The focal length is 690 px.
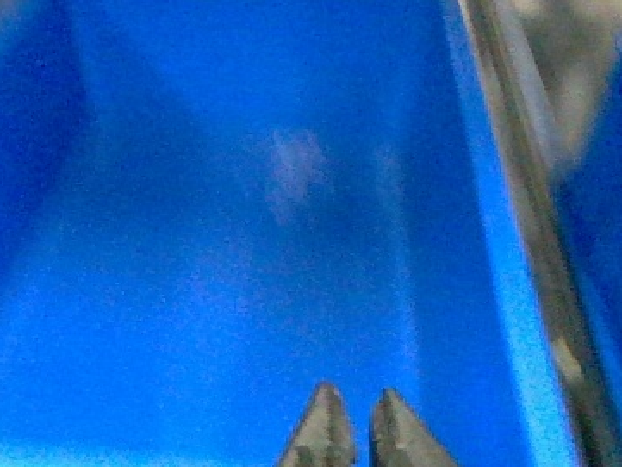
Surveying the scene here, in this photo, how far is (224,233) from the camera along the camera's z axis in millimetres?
605

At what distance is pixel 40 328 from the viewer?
1.680 ft

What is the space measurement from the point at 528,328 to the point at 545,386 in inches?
1.30

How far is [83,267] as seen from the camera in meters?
0.562

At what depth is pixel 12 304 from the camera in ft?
1.703

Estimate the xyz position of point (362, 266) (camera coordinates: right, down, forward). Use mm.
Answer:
(43, 28, 581)

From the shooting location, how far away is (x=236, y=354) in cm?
50.8

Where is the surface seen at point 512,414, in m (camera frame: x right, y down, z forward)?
(0.090, 0.081, 0.308)

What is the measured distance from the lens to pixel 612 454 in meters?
0.441

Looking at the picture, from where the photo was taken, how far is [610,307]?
529 millimetres

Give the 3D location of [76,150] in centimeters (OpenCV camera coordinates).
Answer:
(-22.5, -7.9, 65.5)

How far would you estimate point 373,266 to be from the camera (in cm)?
58.0

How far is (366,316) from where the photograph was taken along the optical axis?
543 millimetres
